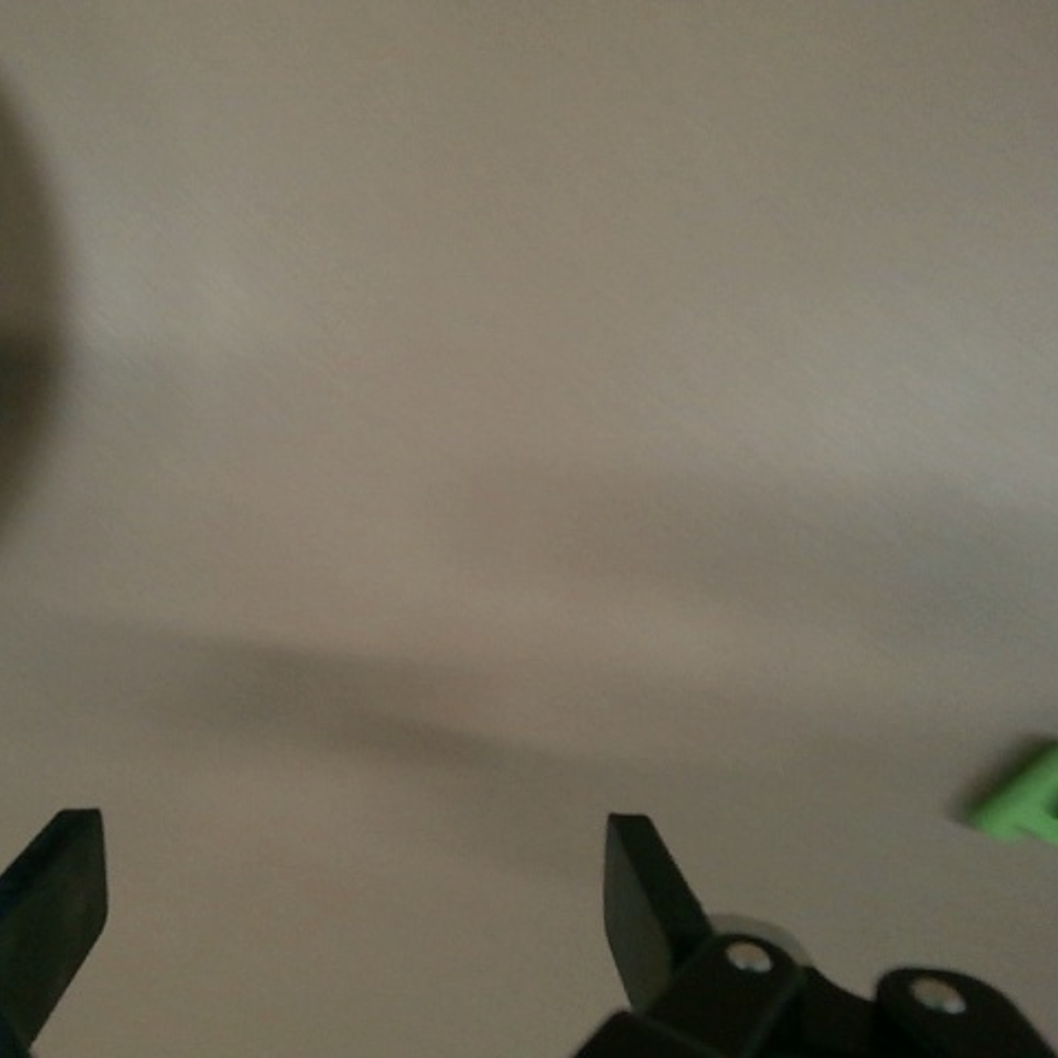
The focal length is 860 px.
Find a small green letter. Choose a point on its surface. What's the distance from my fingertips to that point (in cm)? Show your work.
Where the fingertips would meet: at (354, 861), depth ≈ 16.4 cm
Small green letter: at (1054, 803), depth ≈ 22.4 cm
Forward = object depth − fingertip depth = 22.4 − 16.4 = 6.0 cm
Right of the fingertips ≈ 18.2 cm
Down from the fingertips ≈ 0.8 cm
Straight-line distance = √(forward² + right² + down²) = √(6.0² + 18.2² + 0.8²) = 19.2 cm
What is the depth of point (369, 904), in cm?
24.6
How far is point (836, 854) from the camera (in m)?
0.23
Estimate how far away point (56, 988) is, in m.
0.13
